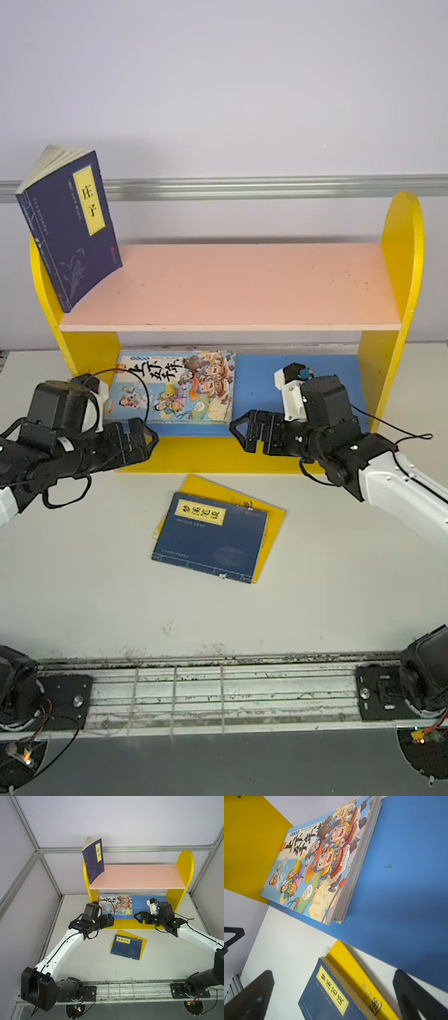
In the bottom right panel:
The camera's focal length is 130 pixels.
[request] How far is the navy book at column 323, row 1001 displaced sideways from the gripper fingers (cm)?
[reply] left: 1.9 cm
[request] What's the approach-axis offset to the navy book at column 323, row 1001 from the fingertips?
1) 18.8 cm
2) 9.6 cm
[reply] 2
